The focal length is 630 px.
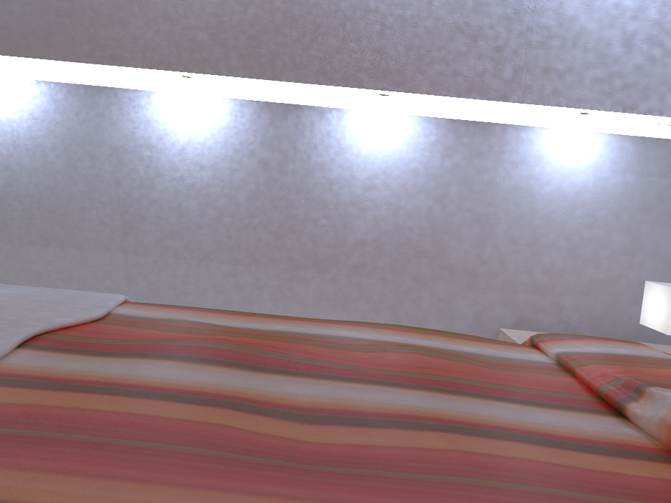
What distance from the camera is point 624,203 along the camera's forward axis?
3.15 metres

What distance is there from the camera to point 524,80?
2.90 metres

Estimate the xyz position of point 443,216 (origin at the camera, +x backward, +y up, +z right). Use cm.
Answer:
(-317, 17, 54)

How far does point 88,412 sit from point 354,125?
2.42m

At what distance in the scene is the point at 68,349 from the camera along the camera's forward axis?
1293 millimetres

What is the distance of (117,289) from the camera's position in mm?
3227

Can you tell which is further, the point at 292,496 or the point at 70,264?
the point at 70,264

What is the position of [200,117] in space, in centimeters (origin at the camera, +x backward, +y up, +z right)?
(-316, 67, -67)

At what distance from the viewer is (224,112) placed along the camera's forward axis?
3151 millimetres

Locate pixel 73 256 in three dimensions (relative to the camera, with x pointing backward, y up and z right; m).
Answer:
(-3.22, -0.03, -1.34)

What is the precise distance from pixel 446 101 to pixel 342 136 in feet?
1.74

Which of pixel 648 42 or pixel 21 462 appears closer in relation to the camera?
pixel 21 462

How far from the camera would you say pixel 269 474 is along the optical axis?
79 cm

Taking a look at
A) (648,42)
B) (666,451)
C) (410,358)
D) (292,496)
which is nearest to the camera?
(292,496)

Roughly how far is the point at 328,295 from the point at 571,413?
204cm

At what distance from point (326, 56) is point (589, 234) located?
1.56m

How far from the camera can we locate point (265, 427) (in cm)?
98

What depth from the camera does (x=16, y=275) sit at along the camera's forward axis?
3.23 m

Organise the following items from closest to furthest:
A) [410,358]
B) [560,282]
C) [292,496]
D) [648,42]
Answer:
[292,496]
[410,358]
[648,42]
[560,282]

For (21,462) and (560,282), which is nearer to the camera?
(21,462)

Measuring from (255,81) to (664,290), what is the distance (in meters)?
1.95

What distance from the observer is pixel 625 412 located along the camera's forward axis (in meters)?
1.23

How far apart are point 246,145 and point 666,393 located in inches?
94.0
